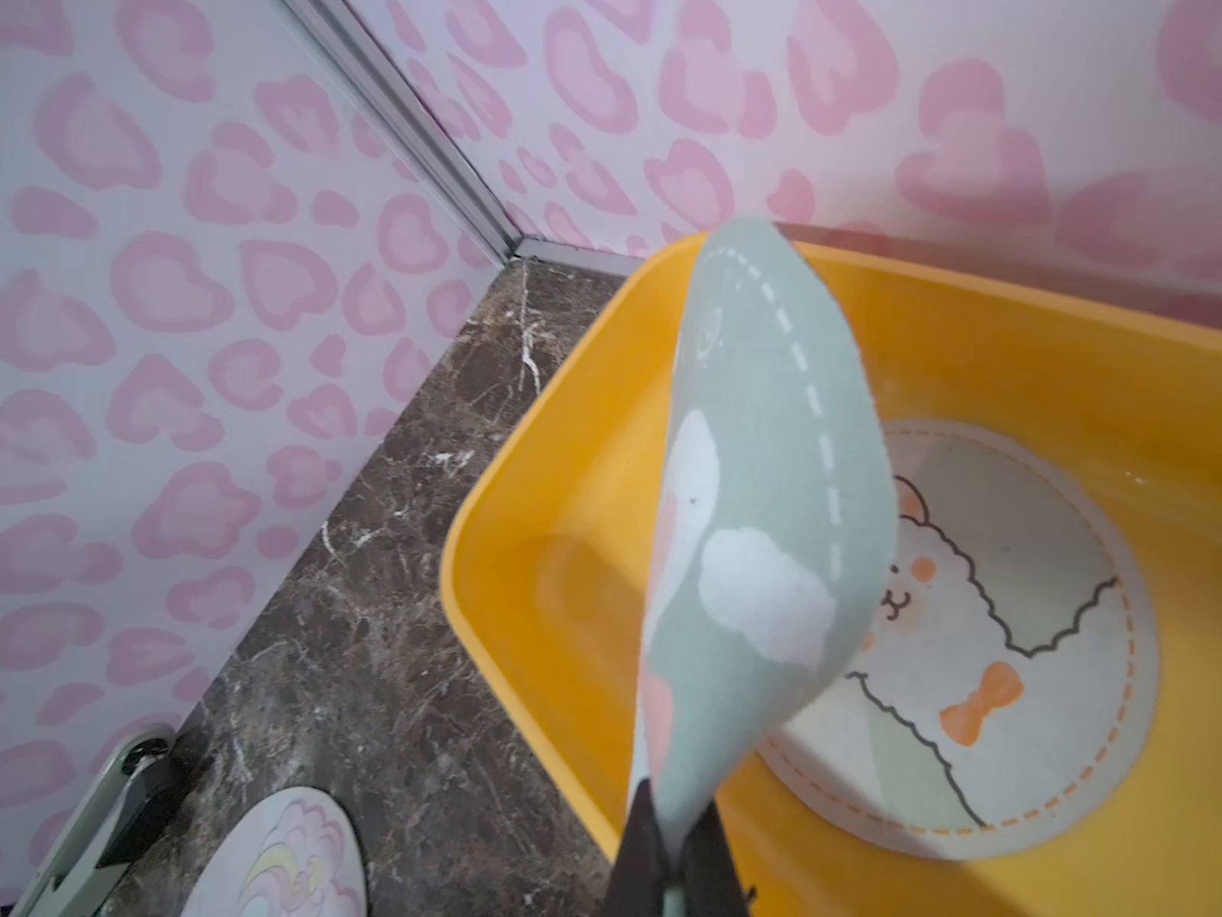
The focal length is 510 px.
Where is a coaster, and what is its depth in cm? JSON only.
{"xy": [974, 733], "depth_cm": 19.9}
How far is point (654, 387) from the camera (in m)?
0.34
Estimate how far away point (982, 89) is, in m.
0.21
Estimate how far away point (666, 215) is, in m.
0.39
